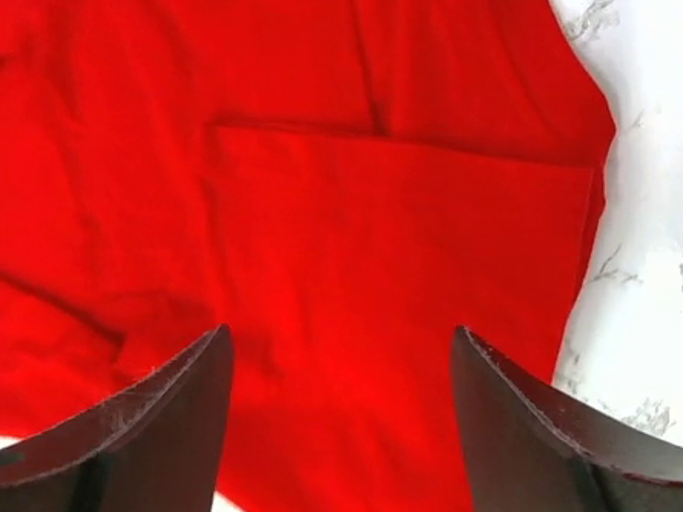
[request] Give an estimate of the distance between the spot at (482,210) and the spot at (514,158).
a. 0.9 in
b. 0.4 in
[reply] a
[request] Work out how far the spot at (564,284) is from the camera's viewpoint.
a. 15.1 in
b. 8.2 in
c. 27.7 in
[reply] b
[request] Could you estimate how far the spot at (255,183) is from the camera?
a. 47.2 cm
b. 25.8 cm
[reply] b
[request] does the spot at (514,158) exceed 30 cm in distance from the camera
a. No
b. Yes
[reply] a
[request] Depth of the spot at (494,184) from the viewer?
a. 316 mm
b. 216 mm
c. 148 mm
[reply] b
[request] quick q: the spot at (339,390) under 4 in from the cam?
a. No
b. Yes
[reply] a
